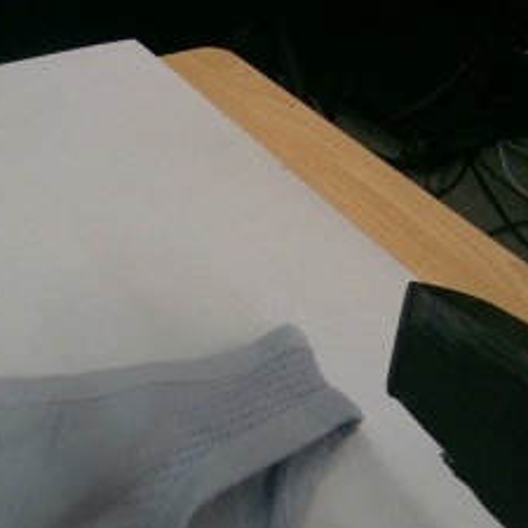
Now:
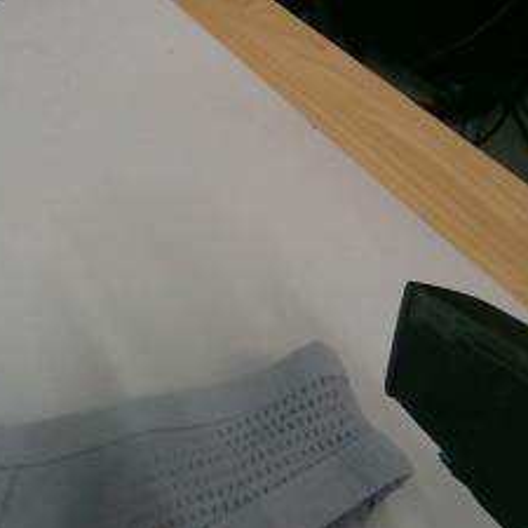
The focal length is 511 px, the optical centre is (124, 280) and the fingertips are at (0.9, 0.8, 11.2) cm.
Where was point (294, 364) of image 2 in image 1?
[271, 340]
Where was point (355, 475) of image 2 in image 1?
[317, 416]
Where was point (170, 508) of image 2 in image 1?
[177, 437]
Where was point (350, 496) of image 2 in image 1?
[314, 430]
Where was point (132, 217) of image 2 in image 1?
[136, 235]
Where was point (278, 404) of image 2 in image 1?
[259, 368]
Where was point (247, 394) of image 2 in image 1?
[235, 361]
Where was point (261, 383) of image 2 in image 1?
[246, 354]
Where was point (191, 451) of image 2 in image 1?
[193, 400]
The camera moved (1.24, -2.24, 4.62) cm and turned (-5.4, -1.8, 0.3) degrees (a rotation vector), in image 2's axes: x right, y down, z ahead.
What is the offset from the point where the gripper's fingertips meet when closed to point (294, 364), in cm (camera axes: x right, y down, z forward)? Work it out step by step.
In image 1: (271, 340)
Lens distortion: small
Without the rotation = (271, 340) rotated by (5.4, 1.8, -0.3) degrees = (288, 291)
Parallax in y = 291 - 364 = -73 px
Pixels from centre = 291 - 280 = 11 px
Depth = (focal length · move down - pixels from centre · move ahead) / parallax = (511 · (-2.24) - 11 · 4.62) / (-73) = (-1144.64 - 50.82) / (-73) = -1195.46 / (-73) = 16.4 cm
Right of the camera = (x - centre x) · depth / focal length = (294 - 124) · 16.4 / 511 = 5.5 cm
Down from the camera = (y - centre y) · depth / focal length = (364 - 280) · 16.4 / 511 = 2.7 cm
Offset = (right, down, depth) - fingertips = (5.5, 2.7, 16.4) - (0.9, 0.8, 11.2) = (4.6, 1.9, 5.2) cm
Would the fingertips close on that exact spot? no
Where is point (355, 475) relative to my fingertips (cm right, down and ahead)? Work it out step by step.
In image 1: (317, 416)
Lens distortion: small
Without the rotation = (317, 416) rotated by (5.4, 1.8, -0.3) degrees = (332, 366)
Parallax in y = 366 - 475 = -109 px
Pixels from centre = 366 - 280 = 86 px
Depth = (focal length · move down - pixels from centre · move ahead) / parallax = (511 · (-2.24) - 86 · 4.62) / (-109) = (-1144.64 - 397.32) / (-109) = -1541.96 / (-109) = 14.1 cm
Right of the camera = (x - centre x) · depth / focal length = (355 - 124) · 14.1 / 511 = 6.4 cm
Down from the camera = (y - centre y) · depth / focal length = (475 - 280) · 14.1 / 511 = 5.4 cm
Offset = (right, down, depth) - fingertips = (6.4, 5.4, 14.1) - (0.9, 0.8, 11.2) = (5.5, 4.6, 2.9) cm
Would the fingertips close on that exact spot? no
